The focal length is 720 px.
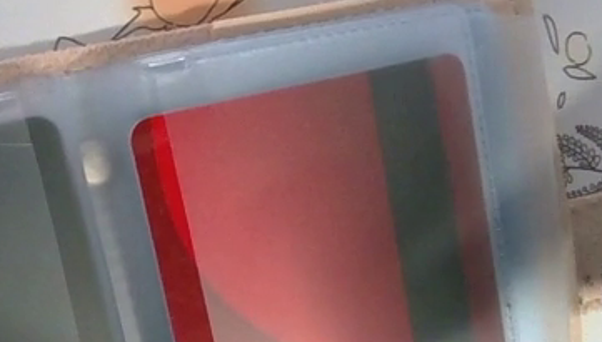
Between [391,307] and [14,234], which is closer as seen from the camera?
[14,234]

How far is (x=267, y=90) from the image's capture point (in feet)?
0.34

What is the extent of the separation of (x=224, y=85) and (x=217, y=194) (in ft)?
0.05

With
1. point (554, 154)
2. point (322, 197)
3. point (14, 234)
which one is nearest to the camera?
point (14, 234)

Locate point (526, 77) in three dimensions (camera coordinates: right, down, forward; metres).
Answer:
(0.036, -0.015, 0.129)

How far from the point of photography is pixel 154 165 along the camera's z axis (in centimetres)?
9.4

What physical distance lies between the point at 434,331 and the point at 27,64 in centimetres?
7.3

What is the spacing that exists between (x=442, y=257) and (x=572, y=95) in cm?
4.5

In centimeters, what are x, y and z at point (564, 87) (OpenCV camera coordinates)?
(4.6, -1.4, 14.1)

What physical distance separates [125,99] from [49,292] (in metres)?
0.03

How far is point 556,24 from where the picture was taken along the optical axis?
5.53 inches

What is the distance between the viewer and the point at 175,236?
95 mm

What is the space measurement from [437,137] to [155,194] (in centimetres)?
4.6

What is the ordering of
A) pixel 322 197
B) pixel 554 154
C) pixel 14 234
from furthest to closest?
1. pixel 554 154
2. pixel 322 197
3. pixel 14 234

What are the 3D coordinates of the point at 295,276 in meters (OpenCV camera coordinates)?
(-0.001, 0.015, 0.104)

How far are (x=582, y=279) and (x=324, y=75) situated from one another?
0.07 meters

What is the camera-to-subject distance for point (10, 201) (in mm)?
84

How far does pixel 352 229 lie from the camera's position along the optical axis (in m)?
0.11

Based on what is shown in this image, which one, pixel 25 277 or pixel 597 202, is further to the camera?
pixel 597 202

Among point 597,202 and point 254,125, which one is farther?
point 597,202

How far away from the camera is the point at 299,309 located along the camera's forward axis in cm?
10.4

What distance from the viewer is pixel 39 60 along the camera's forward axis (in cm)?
9.3

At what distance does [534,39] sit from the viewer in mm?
136
